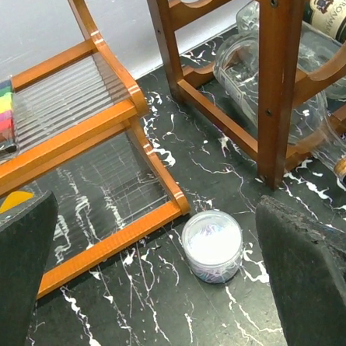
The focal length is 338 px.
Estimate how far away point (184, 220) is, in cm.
40.6
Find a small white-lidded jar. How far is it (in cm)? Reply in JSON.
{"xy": [212, 245], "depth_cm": 32.8}
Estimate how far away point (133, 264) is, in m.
0.386
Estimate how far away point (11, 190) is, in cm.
46.3
